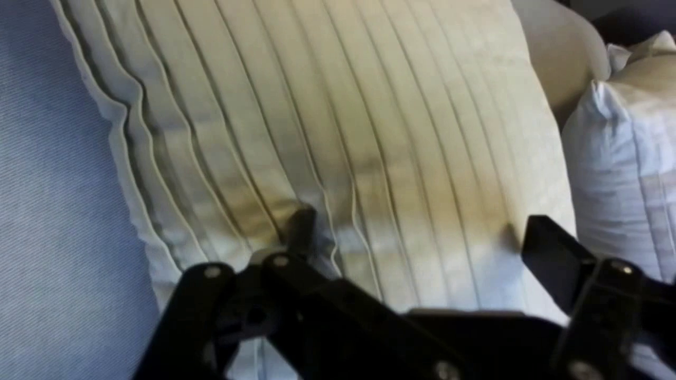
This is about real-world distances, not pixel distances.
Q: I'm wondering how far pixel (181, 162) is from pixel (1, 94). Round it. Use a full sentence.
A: Pixel (1, 94) and pixel (181, 162) are 12 cm apart.
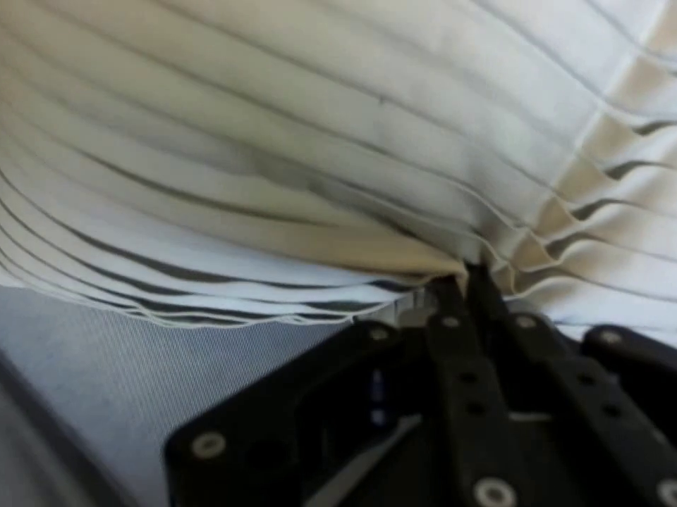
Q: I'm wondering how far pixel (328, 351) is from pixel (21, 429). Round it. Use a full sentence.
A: Pixel (21, 429) and pixel (328, 351) are 33 cm apart.
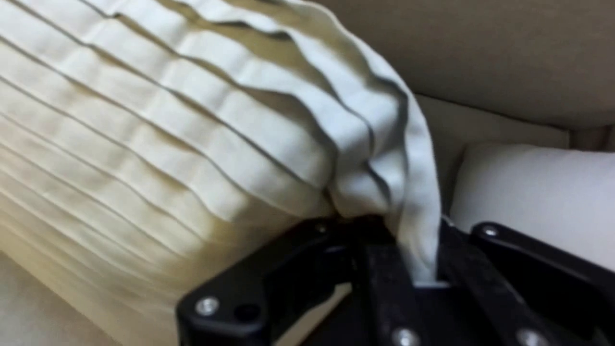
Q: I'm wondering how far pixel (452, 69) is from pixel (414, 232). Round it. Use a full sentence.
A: Pixel (414, 232) and pixel (452, 69) are 22 cm apart.
